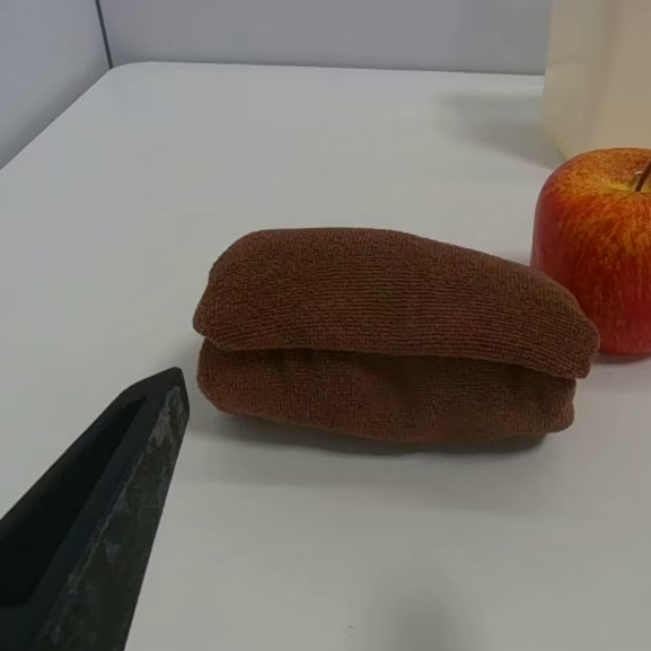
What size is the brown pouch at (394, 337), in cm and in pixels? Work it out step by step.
Real size ≈ 11.9 cm
Endpoints: (201, 301), (587, 373)
Size in the image = √((587 - 201)² + (373 - 301)²) = 393 px
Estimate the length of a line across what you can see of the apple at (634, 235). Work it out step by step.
Real size ≈ 8.3 cm
Endpoints: (634, 148), (634, 354)
Size in the image = 354 - 148 = 206 px
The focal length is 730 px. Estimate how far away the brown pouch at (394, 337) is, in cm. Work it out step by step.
Depth = focal length · real size / size in the image = 730 · 11.9 / 393 = 22.1 cm
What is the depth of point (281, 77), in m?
0.561
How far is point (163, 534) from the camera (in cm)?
22.8
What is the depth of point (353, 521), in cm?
23.3
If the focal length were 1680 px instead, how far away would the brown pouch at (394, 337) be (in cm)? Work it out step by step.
Depth = focal length · real size / size in the image = 1680 · 11.9 / 393 = 50.9 cm
